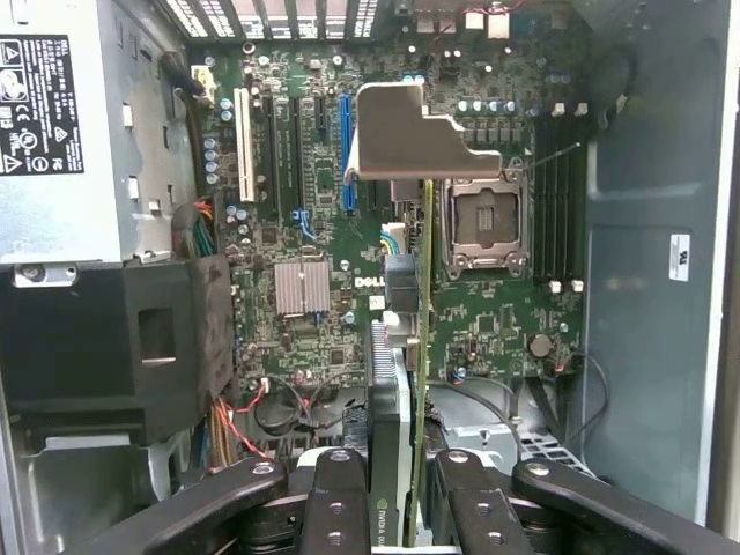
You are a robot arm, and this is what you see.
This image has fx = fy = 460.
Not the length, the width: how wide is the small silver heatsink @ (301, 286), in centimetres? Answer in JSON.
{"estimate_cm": 4.4}
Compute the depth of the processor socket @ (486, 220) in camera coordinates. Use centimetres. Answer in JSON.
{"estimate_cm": 38.9}
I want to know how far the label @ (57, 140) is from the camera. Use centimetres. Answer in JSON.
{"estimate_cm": 21.8}
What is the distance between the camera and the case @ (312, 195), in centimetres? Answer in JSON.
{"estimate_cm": 37.5}
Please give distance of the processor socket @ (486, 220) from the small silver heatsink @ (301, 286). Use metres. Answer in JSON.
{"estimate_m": 0.166}
